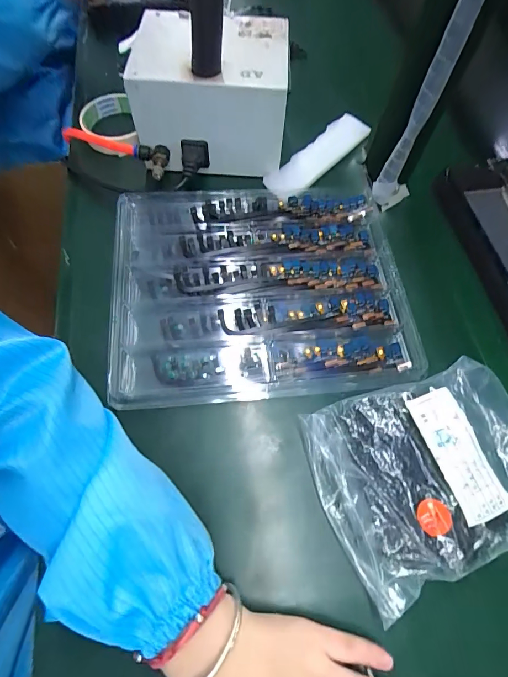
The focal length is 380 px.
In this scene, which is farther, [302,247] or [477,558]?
[302,247]

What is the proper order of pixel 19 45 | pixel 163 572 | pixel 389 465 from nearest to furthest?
pixel 163 572 < pixel 389 465 < pixel 19 45

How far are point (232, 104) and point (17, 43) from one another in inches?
13.63

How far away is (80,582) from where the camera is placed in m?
0.201

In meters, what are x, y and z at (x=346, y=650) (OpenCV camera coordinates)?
(0.057, 0.193, 0.232)

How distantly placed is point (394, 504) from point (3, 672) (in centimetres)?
35.2

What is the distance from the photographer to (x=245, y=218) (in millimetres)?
380

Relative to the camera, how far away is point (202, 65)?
0.396 metres

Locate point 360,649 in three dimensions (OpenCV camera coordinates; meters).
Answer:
(0.067, 0.195, 0.236)

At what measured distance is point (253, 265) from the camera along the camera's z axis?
0.367m

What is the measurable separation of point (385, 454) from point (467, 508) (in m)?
0.067

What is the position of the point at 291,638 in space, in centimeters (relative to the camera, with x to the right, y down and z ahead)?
(2.3, 18.2, 22.7)

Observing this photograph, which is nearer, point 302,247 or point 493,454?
point 493,454

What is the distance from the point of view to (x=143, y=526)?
22.1 cm

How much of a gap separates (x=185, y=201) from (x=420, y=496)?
0.348 meters

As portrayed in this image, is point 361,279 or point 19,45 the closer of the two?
point 361,279

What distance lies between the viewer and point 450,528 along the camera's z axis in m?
0.276

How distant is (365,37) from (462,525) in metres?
0.713

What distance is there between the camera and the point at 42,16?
0.463 m

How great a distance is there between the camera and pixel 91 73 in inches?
21.99

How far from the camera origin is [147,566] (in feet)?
0.701

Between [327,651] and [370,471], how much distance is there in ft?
0.387

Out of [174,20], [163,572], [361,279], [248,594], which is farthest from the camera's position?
[174,20]
